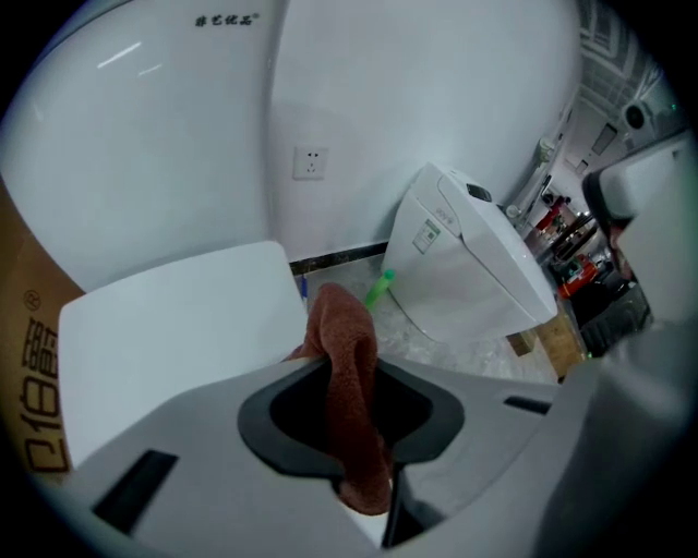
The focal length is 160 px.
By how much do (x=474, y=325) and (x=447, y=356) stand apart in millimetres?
276

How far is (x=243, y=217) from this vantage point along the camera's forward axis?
6.99 inches

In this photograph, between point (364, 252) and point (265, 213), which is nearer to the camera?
point (265, 213)

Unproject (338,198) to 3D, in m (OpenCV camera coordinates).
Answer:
(-0.033, -0.242, 0.480)

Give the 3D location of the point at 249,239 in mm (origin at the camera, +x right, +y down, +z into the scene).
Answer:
(-139, -52, 205)

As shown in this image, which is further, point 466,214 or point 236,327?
point 466,214

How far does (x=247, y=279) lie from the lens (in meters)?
0.153

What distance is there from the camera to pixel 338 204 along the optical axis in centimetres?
49.7

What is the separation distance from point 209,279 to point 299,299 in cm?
9.6

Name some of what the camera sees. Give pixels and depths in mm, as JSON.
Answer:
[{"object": "toilet", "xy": [462, 274], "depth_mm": 422}]

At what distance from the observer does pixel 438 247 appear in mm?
461

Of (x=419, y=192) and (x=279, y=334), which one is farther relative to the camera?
(x=419, y=192)

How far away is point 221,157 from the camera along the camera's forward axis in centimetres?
11.4

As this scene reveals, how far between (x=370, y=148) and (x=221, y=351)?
528 millimetres

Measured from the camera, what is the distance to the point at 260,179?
0.158 m

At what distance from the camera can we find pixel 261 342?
0.429 feet

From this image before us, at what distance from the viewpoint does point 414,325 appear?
2.237 ft

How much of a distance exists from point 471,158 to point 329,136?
700 millimetres
